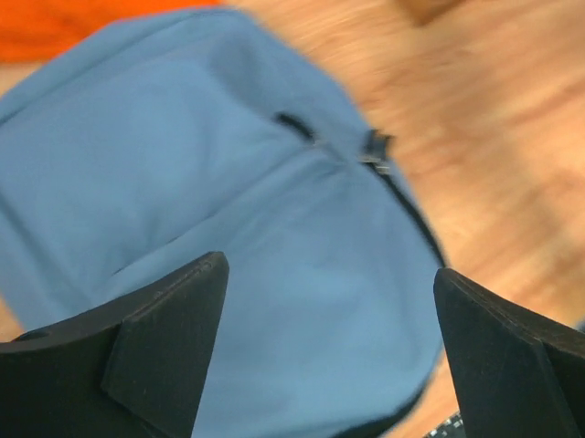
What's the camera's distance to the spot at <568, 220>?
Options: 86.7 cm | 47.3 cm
47.3 cm
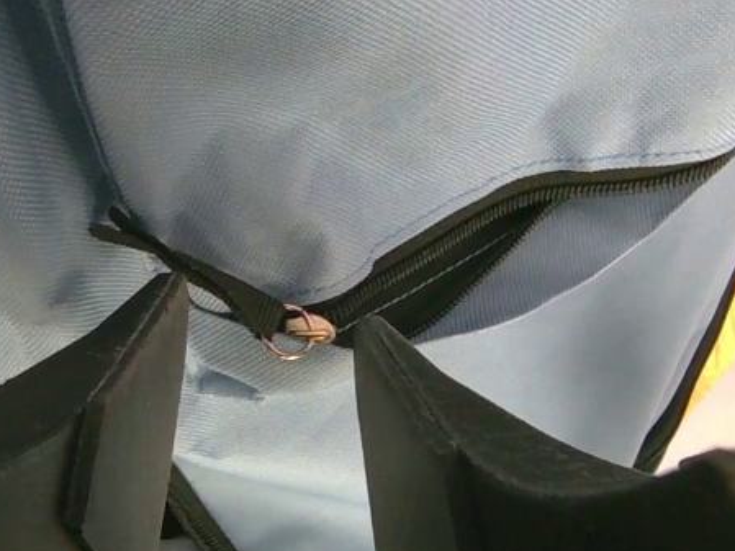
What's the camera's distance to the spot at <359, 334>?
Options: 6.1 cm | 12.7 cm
12.7 cm
